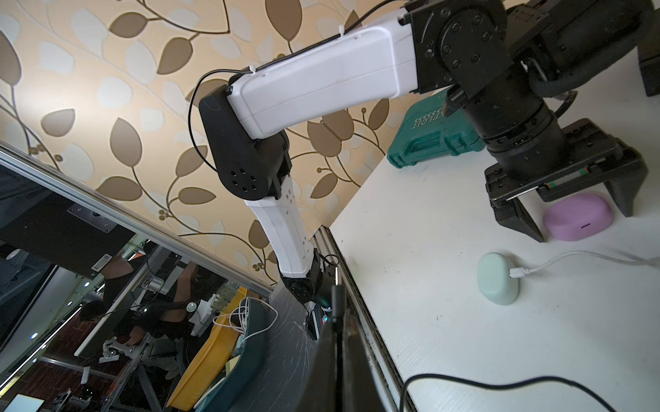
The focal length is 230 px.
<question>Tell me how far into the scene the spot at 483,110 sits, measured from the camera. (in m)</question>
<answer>0.228 metres.</answer>
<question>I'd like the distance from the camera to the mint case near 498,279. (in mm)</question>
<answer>285 millimetres.</answer>
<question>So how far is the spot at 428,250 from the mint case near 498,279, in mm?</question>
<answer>132 millimetres.</answer>
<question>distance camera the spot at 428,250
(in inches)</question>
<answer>16.2 inches.</answer>
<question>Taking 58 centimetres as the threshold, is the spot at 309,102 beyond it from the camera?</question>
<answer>No.</answer>
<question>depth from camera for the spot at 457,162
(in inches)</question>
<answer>18.7 inches.</answer>
